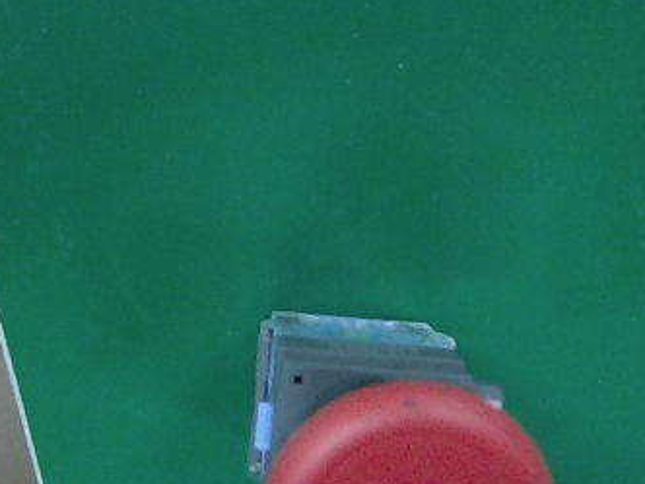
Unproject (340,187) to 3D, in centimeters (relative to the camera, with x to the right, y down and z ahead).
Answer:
(0.4, -1.1, 17.9)

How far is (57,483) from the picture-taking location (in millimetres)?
179

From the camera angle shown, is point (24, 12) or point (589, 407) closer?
point (24, 12)

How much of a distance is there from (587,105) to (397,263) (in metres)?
0.05

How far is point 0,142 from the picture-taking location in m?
0.17

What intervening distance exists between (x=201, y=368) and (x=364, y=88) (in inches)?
2.52

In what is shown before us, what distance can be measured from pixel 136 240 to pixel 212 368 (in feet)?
0.10

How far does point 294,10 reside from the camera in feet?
0.57

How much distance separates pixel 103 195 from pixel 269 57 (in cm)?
4.2

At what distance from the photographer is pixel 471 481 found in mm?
134

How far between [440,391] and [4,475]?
16.5 centimetres

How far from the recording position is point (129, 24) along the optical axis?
17.1 centimetres

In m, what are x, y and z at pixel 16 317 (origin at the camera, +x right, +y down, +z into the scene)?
(-0.060, 0.015, 0.175)

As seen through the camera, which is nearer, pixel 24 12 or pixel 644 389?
pixel 24 12

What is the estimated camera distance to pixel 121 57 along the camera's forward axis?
0.17 metres

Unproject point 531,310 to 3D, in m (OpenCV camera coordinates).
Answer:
(0.042, 0.014, 0.185)

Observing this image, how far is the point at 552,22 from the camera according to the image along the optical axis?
17.9cm

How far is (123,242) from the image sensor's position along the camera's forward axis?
0.575ft

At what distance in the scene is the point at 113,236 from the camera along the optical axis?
0.17m
